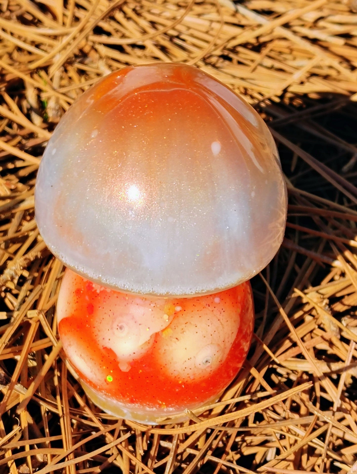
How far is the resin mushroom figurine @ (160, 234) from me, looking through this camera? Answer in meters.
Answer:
0.114 m.
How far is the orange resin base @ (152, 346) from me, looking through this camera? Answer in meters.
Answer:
0.136 m.
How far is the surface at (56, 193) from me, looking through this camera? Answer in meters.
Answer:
0.121 m.
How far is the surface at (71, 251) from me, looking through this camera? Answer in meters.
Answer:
0.121 m.
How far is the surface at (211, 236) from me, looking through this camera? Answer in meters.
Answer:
0.116 m.
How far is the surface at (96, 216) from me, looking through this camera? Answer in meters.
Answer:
0.117 m.
